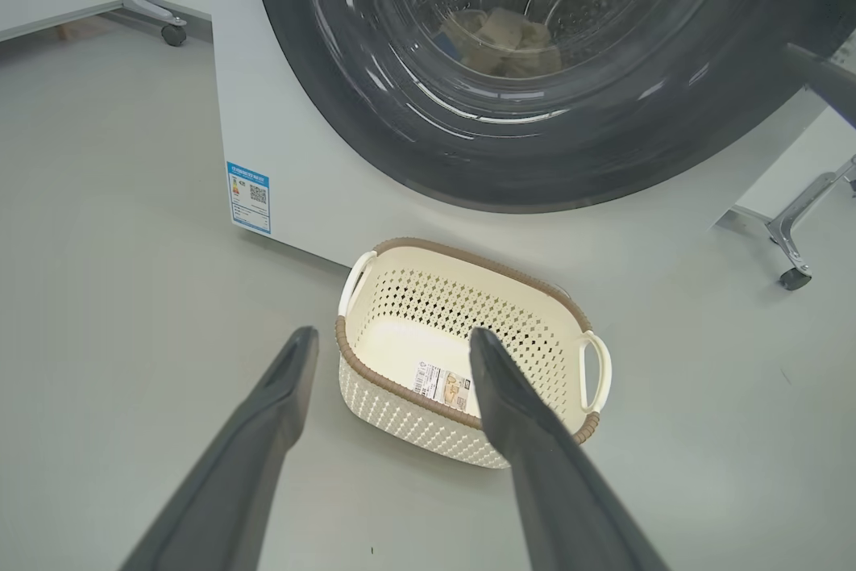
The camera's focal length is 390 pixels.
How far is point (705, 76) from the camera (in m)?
0.29
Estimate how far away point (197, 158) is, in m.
0.73
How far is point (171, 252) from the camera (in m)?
0.57
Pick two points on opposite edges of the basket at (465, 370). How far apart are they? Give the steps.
Real size ≈ 24.0 cm
Edges: (436, 452), (503, 266)
Size in pixels = √((503 - 436)² + (452 - 266)²) = 198 px
